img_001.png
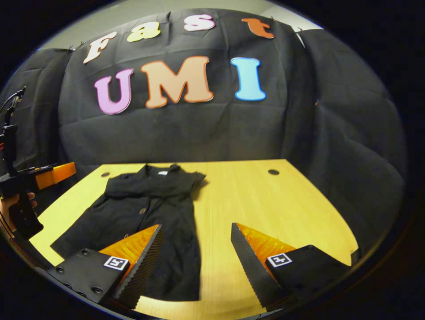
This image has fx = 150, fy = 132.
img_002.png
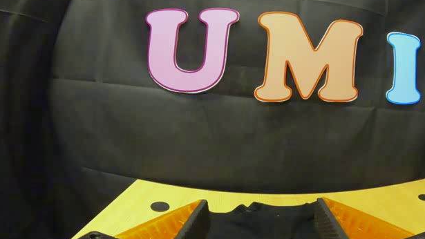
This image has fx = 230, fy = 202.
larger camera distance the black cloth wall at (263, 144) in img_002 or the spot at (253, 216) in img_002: black cloth wall at (263, 144) in img_002
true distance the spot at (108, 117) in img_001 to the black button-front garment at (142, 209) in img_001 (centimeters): 70
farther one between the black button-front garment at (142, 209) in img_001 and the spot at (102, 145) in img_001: spot at (102, 145) in img_001
